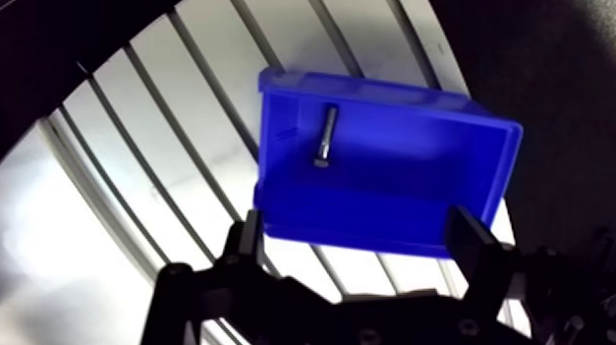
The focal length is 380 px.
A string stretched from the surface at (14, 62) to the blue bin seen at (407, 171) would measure 173 centimetres.
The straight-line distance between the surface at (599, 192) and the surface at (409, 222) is 154 centimetres.
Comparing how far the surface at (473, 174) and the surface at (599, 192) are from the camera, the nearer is the surface at (473, 174).
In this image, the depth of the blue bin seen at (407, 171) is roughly 30 centimetres.
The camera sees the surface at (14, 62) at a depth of 123 centimetres.
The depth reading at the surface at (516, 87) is 114 centimetres.
